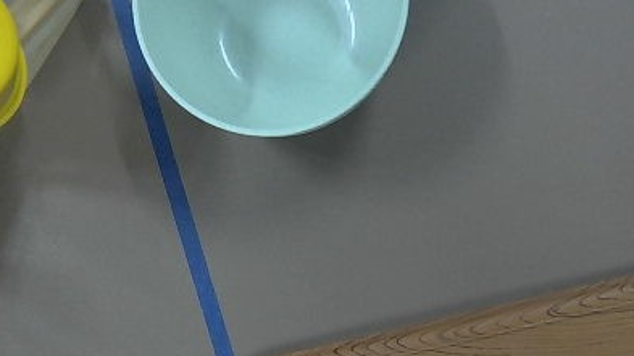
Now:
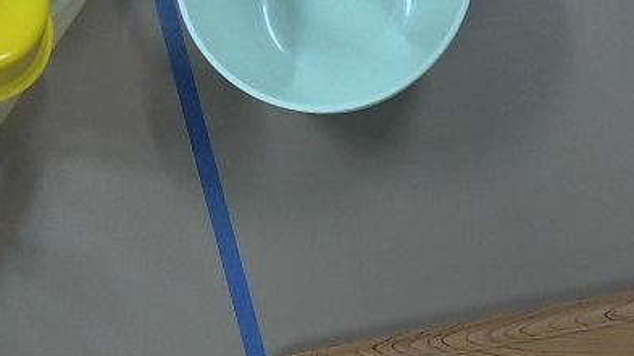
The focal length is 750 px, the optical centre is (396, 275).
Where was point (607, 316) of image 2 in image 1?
[549, 313]
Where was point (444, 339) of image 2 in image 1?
[399, 340]
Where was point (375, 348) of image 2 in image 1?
[336, 352]
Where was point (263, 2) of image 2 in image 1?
[220, 35]
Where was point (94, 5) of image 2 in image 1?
[66, 43]
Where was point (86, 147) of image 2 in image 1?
[63, 175]
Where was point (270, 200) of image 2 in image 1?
[234, 218]
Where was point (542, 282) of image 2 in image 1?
[490, 284]
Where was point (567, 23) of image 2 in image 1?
[503, 42]
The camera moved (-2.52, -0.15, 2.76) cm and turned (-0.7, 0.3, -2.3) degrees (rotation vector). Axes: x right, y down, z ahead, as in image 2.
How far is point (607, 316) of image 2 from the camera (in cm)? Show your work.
Match in image 1: (549, 313)
Lens distortion: small
With the camera's turn undone = (549, 313) rotated by (0.7, -0.3, 2.3) degrees = (543, 310)
Disparity in x = 543 - 607 = -64 px
Pixels from centre = 543 - 396 = 147 px
Depth = (focal length * move right - pixels from centre * move ahead) / disparity = (750 * (-2.52) - 147 * 2.76) / (-64) = (-1890 - 405.72) / (-64) = -2295.72 / (-64) = 35.9 cm
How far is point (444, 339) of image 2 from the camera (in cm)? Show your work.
Match in image 1: (399, 340)
Lens distortion: small
With the camera's turn undone = (399, 340) rotated by (0.7, -0.3, 2.3) degrees = (393, 331)
Disparity in x = 393 - 444 = -51 px
Pixels from centre = 393 - 396 = -3 px
Depth = (focal length * move right - pixels from centre * move ahead) / disparity = (750 * (-2.52) - (-3) * 2.76) / (-51) = (-1890 - (-8.28)) / (-51) = -1881.72 / (-51) = 36.9 cm
